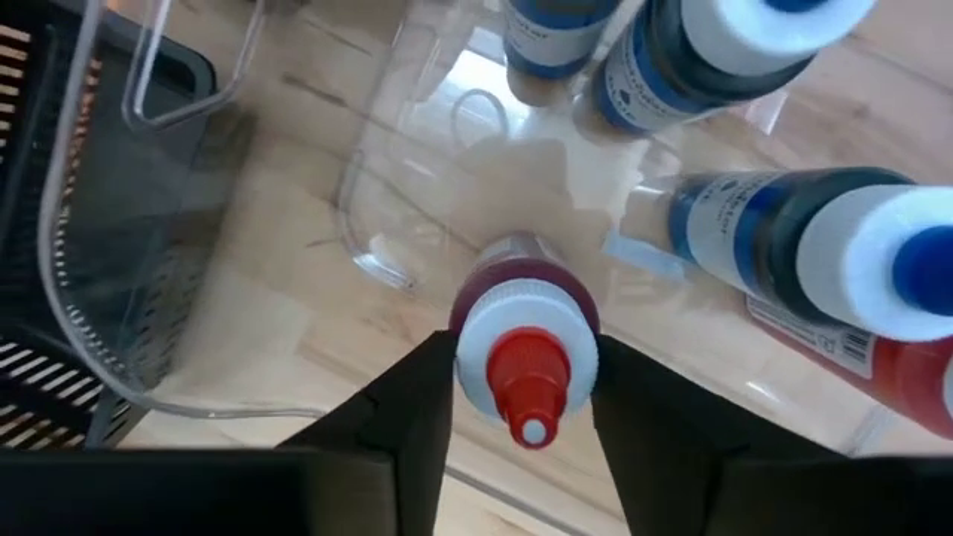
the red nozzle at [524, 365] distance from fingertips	2.6 centimetres.
